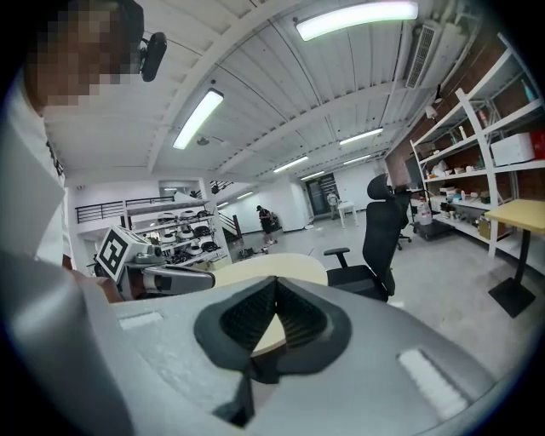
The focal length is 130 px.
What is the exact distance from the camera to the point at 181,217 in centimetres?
213.4

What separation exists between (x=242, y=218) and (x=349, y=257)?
4.47 metres

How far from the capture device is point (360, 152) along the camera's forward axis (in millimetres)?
4198

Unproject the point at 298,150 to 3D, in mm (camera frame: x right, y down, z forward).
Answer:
(626, -1913, 3490)

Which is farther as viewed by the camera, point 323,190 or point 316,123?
point 323,190

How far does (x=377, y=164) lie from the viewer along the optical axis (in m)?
4.17

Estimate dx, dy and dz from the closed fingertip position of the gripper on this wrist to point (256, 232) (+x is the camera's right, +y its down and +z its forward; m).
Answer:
(-0.845, 0.637, 5.211)

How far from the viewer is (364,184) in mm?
4491

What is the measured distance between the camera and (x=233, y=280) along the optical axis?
755mm

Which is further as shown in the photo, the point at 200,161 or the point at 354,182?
the point at 354,182

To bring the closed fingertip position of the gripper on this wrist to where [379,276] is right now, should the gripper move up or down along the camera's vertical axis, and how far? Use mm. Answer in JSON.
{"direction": "down", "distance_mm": 317}

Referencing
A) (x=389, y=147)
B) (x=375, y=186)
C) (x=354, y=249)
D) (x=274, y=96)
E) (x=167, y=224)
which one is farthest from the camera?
(x=389, y=147)

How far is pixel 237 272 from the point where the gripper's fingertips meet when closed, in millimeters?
909

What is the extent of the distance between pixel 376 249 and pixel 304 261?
481mm

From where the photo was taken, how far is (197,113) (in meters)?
1.05

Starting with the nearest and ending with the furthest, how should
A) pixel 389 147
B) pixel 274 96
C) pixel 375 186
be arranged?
pixel 375 186 < pixel 274 96 < pixel 389 147

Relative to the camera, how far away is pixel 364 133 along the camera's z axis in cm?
238.7

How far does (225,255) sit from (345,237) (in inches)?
117.56

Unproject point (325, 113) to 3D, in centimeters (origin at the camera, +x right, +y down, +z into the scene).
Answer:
(84.5, -177.5, 180.9)

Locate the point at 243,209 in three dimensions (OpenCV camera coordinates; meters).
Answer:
(-1.451, -0.247, 5.377)

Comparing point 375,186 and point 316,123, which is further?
point 316,123

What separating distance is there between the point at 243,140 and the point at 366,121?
2968mm

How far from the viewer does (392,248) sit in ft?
1.72

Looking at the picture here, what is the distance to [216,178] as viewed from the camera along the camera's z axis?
335.1 cm

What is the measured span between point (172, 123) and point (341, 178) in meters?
5.32

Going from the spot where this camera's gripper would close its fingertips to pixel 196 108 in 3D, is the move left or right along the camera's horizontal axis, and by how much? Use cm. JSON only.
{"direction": "left", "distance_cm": 84.8}

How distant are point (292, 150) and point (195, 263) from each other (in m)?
3.67
